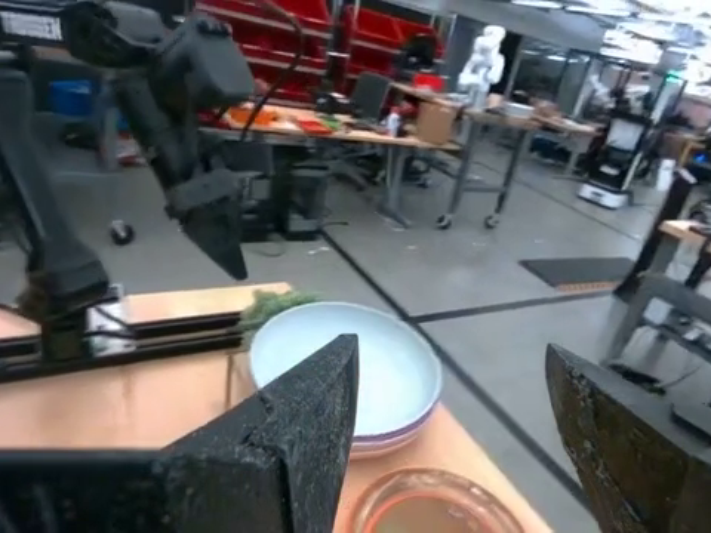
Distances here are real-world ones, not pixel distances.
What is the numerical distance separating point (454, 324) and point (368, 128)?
1724mm

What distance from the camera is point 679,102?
4822 mm

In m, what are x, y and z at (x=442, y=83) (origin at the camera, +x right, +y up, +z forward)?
(0.858, 1.795, 4.643)

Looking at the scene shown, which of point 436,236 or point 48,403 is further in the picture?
point 436,236

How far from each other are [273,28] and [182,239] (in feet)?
8.009

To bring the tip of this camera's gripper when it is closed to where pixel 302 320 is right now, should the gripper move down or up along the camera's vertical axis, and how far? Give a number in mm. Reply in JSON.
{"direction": "down", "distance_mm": 40}

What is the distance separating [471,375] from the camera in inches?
90.55

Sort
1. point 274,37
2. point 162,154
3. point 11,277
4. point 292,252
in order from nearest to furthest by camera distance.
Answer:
1. point 162,154
2. point 11,277
3. point 292,252
4. point 274,37

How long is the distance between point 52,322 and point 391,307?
217.9 cm

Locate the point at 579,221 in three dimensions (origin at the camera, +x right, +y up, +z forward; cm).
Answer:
(246.9, 49.7, 505.0)

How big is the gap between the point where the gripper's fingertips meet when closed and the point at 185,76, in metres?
0.393

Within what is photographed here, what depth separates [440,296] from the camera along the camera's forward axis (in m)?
2.966

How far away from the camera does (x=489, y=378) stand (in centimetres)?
230.3

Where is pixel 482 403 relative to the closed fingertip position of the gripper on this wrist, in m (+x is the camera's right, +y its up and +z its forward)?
(0.556, -0.601, 2.010)

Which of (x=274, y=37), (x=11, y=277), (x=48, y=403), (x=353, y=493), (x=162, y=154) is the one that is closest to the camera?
(x=353, y=493)

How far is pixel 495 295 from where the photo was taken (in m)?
3.137

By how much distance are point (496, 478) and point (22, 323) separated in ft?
2.297

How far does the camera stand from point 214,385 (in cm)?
70.8

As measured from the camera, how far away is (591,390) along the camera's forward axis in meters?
0.079

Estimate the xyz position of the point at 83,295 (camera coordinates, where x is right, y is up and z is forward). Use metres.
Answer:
(-0.344, -0.037, 0.640)

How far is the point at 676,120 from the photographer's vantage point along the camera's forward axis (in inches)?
191.25

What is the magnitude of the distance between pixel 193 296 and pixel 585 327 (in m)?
2.785

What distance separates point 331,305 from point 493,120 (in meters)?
3.533

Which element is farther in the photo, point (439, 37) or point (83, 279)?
point (439, 37)

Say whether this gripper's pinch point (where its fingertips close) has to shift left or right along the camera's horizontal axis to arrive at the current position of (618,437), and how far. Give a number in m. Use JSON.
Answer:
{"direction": "right", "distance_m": 0.021}

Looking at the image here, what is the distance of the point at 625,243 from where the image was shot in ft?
15.414

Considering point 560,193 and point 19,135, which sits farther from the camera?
point 560,193
